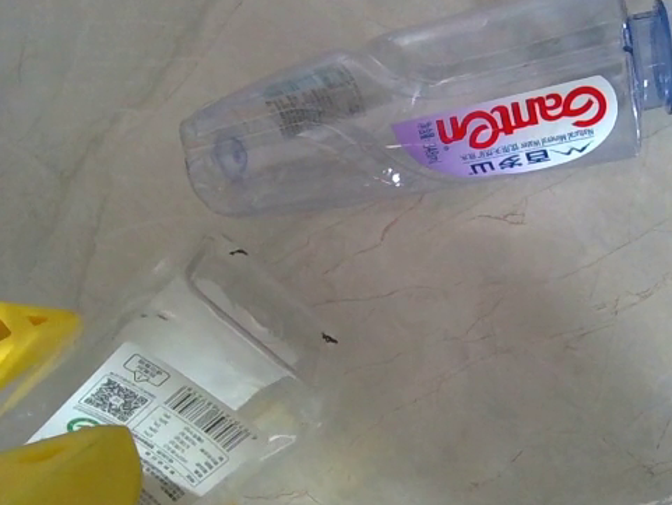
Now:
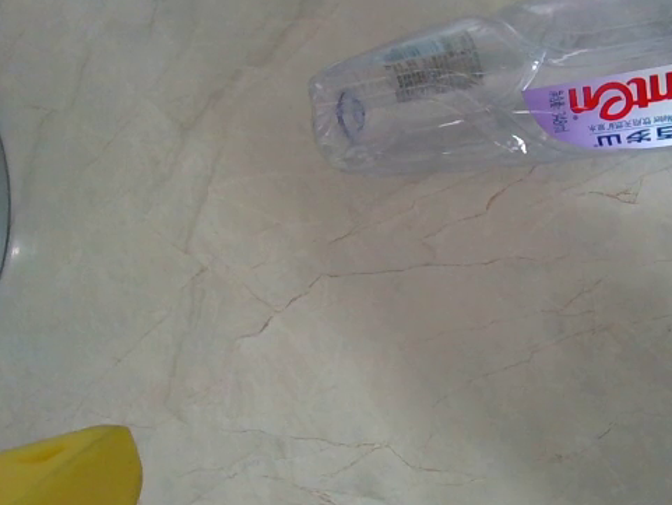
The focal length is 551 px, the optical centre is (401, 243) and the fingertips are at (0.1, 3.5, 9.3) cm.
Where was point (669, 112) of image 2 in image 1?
[534, 137]
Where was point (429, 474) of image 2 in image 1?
out of view
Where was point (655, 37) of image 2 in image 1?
[514, 64]
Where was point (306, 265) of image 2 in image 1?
[206, 311]
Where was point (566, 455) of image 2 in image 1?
[482, 482]
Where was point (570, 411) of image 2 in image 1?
[482, 438]
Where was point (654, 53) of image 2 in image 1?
[513, 81]
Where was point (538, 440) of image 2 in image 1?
[454, 470]
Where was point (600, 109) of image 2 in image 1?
[468, 139]
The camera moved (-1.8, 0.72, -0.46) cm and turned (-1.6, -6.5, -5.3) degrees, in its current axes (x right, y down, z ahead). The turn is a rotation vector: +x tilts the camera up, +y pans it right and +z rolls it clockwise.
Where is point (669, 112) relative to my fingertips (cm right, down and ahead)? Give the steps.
In image 1: (534, 137)
Lens distortion: small
Without the rotation = (534, 137) rotated by (1.6, 6.5, 5.3) degrees = (614, 133)
Parallax in x = 614 - 669 = -55 px
Pixels from centre = 614 - 401 = 213 px
Depth = (focal length * move right - pixels from centre * move ahead) / parallax = (551 * (-1.8) - 213 * (-0.46)) / (-55) = (-991.8 - (-97.98)) / (-55) = -893.82 / (-55) = 16.3 cm
Right of the camera = (x - centre x) * depth / focal length = (669 - 401) * 16.3 / 551 = 7.9 cm
Down from the camera = (y - centre y) * depth / focal length = (112 - 243) * 16.3 / 551 = -3.9 cm
From the fingertips = (right, down, depth) - fingertips = (7.9, -3.9, 16.3) - (0.1, 3.5, 9.3) = (7.8, -7.4, 7.0) cm
Would closing now pinch that exact spot? no
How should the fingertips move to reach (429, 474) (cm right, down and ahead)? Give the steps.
In image 1: out of view, so can't triangulate
Depth by eye ≈ 24.5 cm
Right of the camera = (x - centre x) * depth / focal length = (429 - 401) * 24.5 / 551 = 1.2 cm
Down from the camera = (y - centre y) * depth / focal length = (474 - 243) * 24.5 / 551 = 10.3 cm
From the fingertips = (right, down, depth) - fingertips = (1.2, 10.3, 24.5) - (0.1, 3.5, 9.3) = (1.1, 6.8, 15.2) cm
Would closing now pinch that exact spot? no
